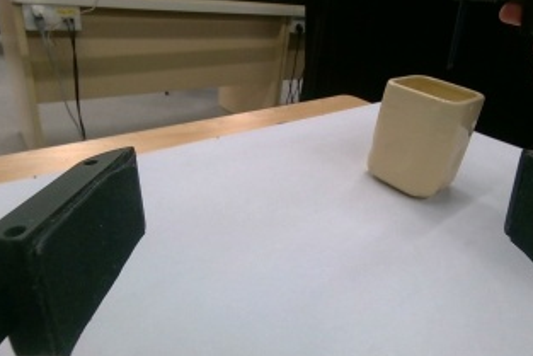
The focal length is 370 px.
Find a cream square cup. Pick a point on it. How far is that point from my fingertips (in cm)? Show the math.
Where the fingertips would meet: at (319, 163), depth ≈ 11.2 cm
Cream square cup: at (429, 109), depth ≈ 35.3 cm
Forward = object depth - fingertip depth = 35.3 - 11.2 = 24.1 cm
Right of the fingertips ≈ 12.8 cm
Down from the fingertips ≈ -4.7 cm
Distance = √(forward² + right² + down²) = √(24.1² + 12.8² + (-4.7)²) = 27.7 cm
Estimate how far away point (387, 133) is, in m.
0.39
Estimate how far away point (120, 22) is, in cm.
144.5
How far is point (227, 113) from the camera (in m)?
2.45
